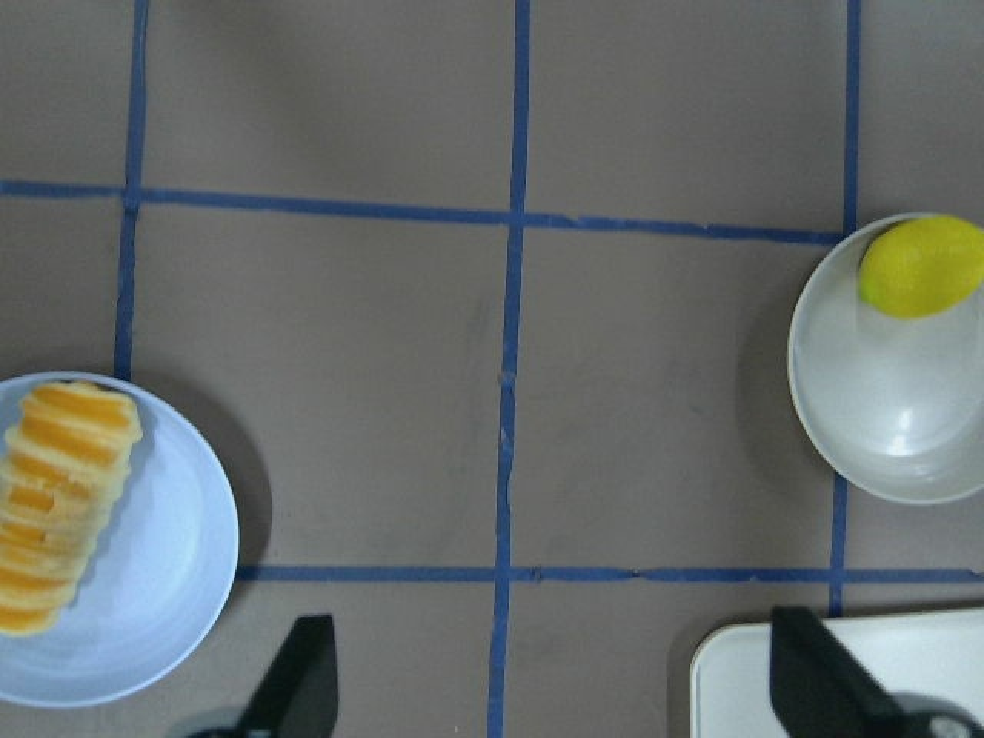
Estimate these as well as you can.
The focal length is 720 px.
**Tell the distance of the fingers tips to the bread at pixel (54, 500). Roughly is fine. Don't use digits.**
Three hundred sixty-two millimetres

